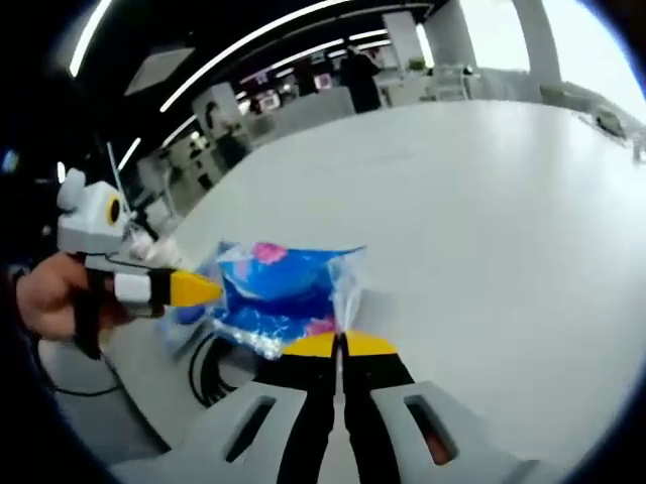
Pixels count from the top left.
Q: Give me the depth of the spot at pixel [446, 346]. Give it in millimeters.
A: The spot at pixel [446, 346] appears at a camera distance of 136mm.
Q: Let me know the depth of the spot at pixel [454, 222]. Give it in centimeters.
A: Relative to the camera, the spot at pixel [454, 222] sits at a depth of 22.8cm.
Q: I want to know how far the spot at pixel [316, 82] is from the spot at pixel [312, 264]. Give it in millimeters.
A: The spot at pixel [312, 264] lies at a distance from the spot at pixel [316, 82] of about 3476mm.
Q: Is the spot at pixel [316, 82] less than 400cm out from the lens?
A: yes
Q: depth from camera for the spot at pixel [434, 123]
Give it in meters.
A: From where the picture was taken, the spot at pixel [434, 123] is about 0.515m away.
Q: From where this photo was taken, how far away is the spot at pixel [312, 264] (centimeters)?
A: The distance between the lens and the spot at pixel [312, 264] is 16.1cm.
